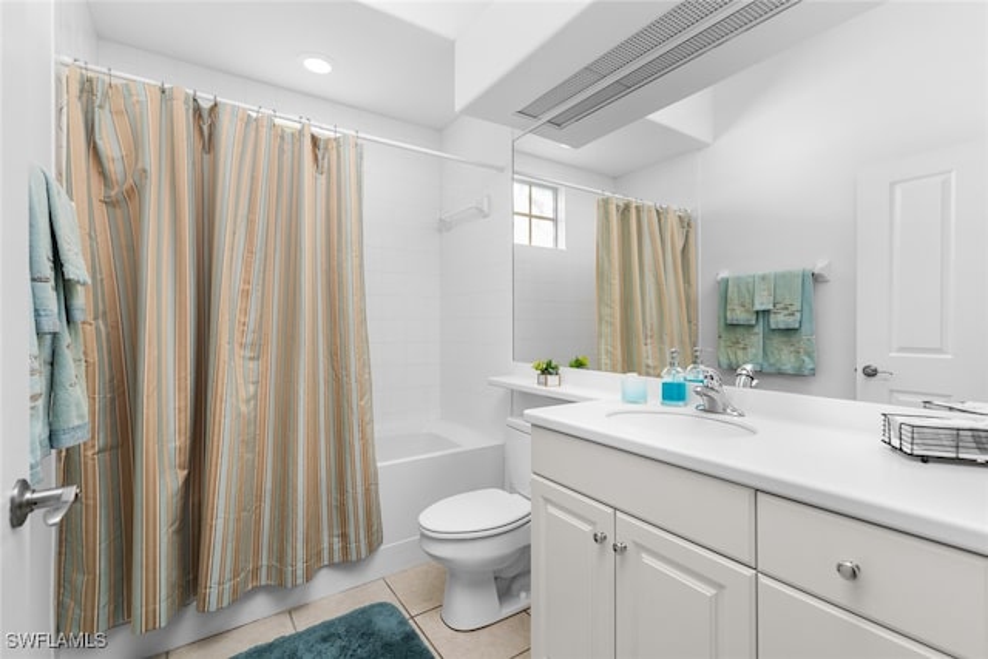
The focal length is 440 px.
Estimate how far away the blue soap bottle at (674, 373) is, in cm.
143.8
